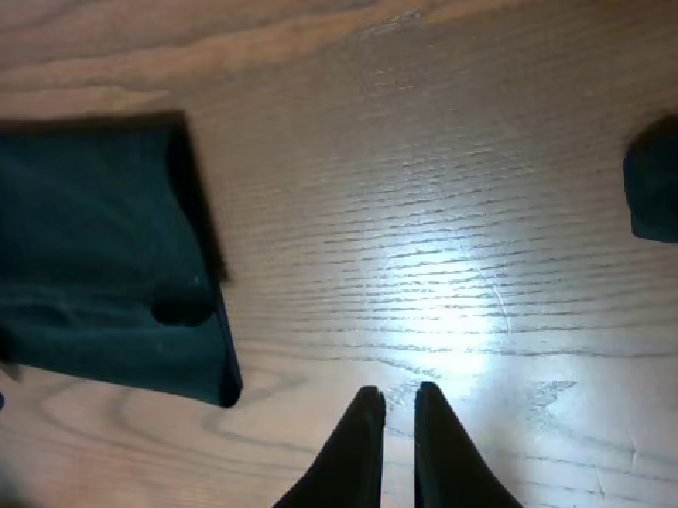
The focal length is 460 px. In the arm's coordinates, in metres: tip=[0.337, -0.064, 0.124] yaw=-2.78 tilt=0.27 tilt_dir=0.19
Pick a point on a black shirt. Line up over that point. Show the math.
Black shirt: at (85, 261)
Spot straight below the gripper: (476, 222)
Gap right in the picture ≈ -0.244 m
Gap up in the picture ≈ -0.046 m
Picture right, in the arm's axes = (cos(yaw), sin(yaw)) = (cos(-2.78), sin(-2.78)) = (-0.935, -0.354)
Picture up, in the arm's axes = (-sin(yaw), cos(yaw)) = (0.354, -0.935)
Move = gap right × picture right + gap up × picture up = -0.244 × (-0.935, -0.354) + (-0.046) × (0.354, -0.935) = (0.212, 0.129) m
Goal = tip + move = (0.337, -0.064) + (0.212, 0.129) = (0.549, 0.065) m
Distance to move = √(0.212² + 0.129²) = 0.248 m
Lined up before moving (within 0.02 m)? 0.248 ≥ 0.02, so no
